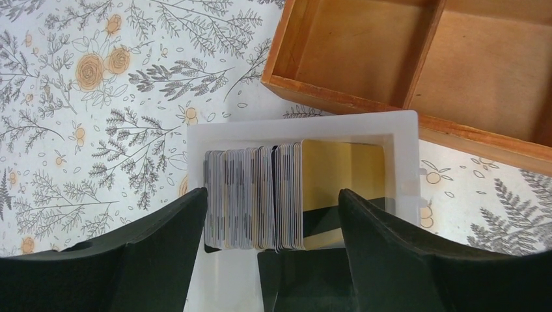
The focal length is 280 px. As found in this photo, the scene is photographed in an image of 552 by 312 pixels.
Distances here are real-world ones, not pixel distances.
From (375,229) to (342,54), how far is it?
153mm

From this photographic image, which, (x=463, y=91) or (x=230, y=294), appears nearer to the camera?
(x=463, y=91)

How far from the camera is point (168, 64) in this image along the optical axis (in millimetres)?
260

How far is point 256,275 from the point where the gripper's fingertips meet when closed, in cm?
10.6

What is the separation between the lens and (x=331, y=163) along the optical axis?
138mm

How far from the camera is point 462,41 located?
18.3 cm

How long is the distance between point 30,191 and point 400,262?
0.395 m

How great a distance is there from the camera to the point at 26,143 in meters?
0.320

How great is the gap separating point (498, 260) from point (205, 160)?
0.131m

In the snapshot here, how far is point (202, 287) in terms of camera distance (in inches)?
9.53

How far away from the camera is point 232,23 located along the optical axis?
241mm

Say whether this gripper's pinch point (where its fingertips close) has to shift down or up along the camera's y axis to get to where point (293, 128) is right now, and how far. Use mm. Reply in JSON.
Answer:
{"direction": "up", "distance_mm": 34}

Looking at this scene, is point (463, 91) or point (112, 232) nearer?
point (112, 232)

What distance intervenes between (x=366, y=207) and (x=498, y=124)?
129 mm

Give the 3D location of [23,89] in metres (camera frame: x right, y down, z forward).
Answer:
(-0.296, -0.081, 0.323)

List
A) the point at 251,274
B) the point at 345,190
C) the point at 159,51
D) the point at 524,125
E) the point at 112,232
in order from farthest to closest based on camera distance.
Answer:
the point at 159,51 → the point at 251,274 → the point at 524,125 → the point at 345,190 → the point at 112,232

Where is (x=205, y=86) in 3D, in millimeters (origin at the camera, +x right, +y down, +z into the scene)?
(-64, -64, 247)

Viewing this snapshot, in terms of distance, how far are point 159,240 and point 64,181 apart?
28.5 cm

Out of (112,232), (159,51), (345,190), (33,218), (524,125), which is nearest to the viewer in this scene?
(112,232)

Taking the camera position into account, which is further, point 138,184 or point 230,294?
point 138,184

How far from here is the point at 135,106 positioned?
27.1cm

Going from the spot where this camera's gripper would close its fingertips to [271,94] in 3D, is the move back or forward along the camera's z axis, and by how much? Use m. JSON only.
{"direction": "forward", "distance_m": 0.078}

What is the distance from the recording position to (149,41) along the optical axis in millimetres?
268

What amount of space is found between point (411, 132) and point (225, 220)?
0.328ft

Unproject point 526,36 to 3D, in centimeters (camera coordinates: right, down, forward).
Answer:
(15.6, -7.6, 17.3)

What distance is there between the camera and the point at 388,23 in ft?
0.651

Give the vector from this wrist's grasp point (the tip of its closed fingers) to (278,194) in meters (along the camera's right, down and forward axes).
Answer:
(0.003, -0.001, -0.012)
